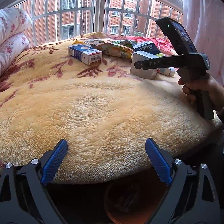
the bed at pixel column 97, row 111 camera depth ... 6 inches
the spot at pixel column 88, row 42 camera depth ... 13 inches
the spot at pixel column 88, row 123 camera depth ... 5 inches
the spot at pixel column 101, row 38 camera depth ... 19 inches
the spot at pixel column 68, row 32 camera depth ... 22 inches
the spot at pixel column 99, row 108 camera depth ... 6 inches
